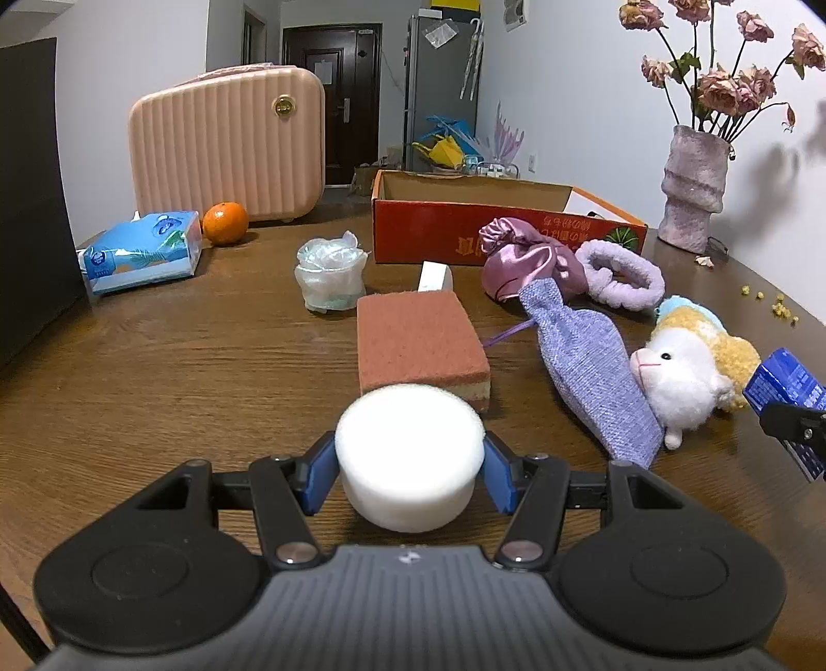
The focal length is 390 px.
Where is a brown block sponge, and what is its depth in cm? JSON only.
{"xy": [418, 341], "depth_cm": 22.1}
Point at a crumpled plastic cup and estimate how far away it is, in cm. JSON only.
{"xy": [331, 276], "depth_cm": 28.6}
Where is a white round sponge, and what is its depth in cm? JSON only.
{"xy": [408, 454], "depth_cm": 12.6}
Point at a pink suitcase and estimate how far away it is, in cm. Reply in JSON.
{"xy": [227, 150], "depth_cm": 44.7}
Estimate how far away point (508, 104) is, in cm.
198.1
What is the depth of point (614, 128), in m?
1.06
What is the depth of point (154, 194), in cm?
45.6
